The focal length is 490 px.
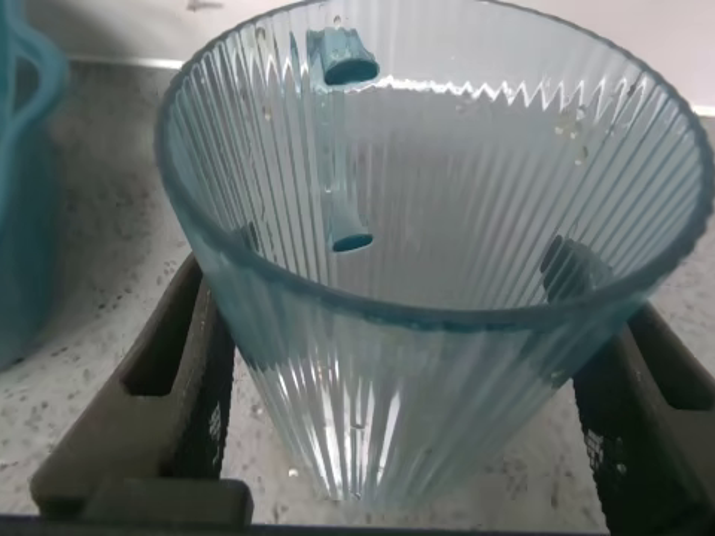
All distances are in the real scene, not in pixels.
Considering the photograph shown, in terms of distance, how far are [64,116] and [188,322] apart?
230mm

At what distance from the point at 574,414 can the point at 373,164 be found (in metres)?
0.134

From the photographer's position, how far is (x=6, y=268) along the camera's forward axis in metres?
0.152

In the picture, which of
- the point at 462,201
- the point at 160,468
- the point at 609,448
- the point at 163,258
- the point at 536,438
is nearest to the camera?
the point at 160,468

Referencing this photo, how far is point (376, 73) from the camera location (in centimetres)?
12.4

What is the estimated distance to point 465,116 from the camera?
5.01 inches

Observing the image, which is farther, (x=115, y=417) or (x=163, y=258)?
(x=163, y=258)

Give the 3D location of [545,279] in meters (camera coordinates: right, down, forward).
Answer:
(0.047, 0.003, 0.122)

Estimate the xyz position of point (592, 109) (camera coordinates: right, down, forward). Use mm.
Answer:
(52, -35, 106)

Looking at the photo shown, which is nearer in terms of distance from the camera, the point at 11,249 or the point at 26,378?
the point at 11,249

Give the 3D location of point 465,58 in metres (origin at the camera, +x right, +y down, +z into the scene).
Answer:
(0.027, -0.052, 0.120)

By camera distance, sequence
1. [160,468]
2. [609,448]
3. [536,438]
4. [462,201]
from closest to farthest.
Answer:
[160,468] < [609,448] < [462,201] < [536,438]

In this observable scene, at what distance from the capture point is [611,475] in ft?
0.288

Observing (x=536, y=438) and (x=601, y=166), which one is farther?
(x=536, y=438)

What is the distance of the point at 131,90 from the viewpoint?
0.883 feet

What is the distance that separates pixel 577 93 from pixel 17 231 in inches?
6.58

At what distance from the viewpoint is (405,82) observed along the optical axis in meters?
0.126

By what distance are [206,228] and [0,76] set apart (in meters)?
0.240

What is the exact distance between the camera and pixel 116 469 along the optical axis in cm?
6.6

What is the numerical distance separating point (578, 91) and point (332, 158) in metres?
0.063

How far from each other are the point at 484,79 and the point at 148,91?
0.708 ft

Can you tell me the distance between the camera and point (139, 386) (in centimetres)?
8.0

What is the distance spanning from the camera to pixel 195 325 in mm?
91
